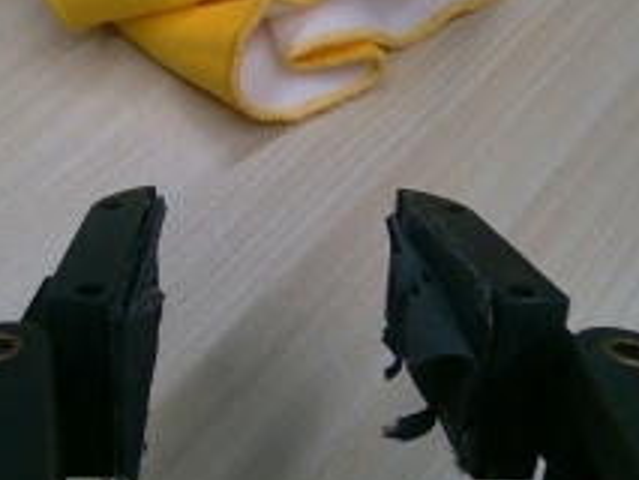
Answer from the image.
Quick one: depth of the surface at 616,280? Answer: 6.0in
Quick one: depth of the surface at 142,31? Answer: 6.1in
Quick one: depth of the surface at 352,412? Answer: 5.1in
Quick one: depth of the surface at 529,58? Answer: 7.2in
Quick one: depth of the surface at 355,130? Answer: 6.3in
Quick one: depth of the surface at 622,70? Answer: 7.3in
